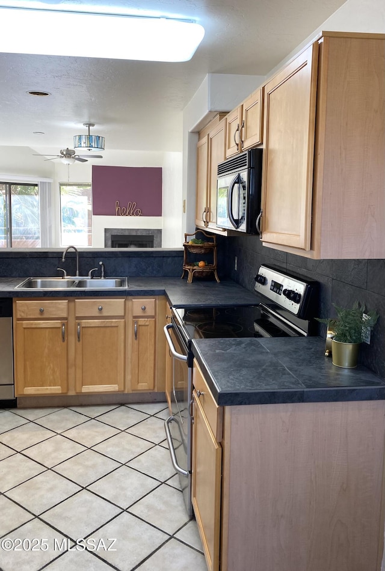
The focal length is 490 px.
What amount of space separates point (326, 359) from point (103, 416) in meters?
1.95

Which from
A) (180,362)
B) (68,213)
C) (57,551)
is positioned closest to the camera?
(57,551)

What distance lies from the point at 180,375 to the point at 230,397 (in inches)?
34.7

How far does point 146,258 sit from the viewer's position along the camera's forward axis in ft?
13.3

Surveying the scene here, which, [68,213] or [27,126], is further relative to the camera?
[68,213]

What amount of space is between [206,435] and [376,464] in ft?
1.88

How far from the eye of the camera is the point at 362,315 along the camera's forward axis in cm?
174

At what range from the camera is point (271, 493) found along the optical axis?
156cm

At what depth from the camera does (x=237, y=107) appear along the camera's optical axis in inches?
101

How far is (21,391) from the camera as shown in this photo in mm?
3385

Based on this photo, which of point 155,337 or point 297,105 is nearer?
point 297,105

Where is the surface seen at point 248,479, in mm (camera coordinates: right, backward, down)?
(177, -1550, 611)

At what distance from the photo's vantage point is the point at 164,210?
8.77 m

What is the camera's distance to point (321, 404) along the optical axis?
1555 mm

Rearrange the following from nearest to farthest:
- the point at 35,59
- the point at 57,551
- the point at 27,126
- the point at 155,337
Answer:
the point at 57,551 < the point at 35,59 < the point at 155,337 < the point at 27,126

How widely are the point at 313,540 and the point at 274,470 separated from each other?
28 cm

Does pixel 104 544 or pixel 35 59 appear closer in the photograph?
pixel 104 544

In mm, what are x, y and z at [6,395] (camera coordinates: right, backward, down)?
(-1290, -3408, 761)

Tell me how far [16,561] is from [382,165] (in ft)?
6.54

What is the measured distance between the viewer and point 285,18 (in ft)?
7.36

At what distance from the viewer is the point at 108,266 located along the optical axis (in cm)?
404

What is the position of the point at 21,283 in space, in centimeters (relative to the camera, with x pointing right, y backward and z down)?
(-125, -361, -2)

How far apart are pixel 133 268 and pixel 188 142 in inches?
43.9
